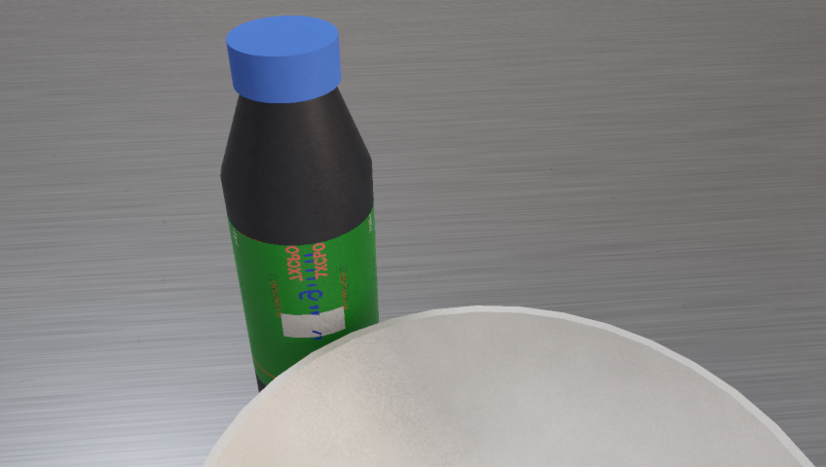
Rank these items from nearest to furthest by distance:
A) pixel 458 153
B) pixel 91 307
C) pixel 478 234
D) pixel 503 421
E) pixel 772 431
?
pixel 772 431
pixel 503 421
pixel 91 307
pixel 478 234
pixel 458 153

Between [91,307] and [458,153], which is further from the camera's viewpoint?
[458,153]

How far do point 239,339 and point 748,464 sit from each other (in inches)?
7.36

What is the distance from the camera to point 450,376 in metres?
0.247

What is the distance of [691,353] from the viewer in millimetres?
293

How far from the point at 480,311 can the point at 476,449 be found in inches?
1.73

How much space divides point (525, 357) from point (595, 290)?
8.9cm

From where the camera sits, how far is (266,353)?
0.248 metres

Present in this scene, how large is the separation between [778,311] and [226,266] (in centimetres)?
23.6

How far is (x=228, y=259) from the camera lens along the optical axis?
34.3 cm

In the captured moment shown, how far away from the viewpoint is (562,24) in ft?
1.913

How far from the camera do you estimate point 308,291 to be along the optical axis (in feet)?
0.747

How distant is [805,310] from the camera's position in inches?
12.31

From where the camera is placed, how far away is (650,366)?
0.761ft

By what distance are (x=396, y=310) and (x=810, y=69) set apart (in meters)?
0.367

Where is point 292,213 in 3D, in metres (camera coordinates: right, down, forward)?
(-0.033, -0.006, 0.211)

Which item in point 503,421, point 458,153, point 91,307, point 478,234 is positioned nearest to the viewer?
point 503,421

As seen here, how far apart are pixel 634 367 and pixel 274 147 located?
12.8cm

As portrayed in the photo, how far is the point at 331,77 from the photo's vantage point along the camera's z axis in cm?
20.4

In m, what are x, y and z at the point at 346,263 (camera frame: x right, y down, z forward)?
(-0.020, 0.009, 0.228)

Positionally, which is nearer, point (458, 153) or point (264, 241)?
point (264, 241)

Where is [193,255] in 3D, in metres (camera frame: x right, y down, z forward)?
(-0.100, 0.010, 0.346)
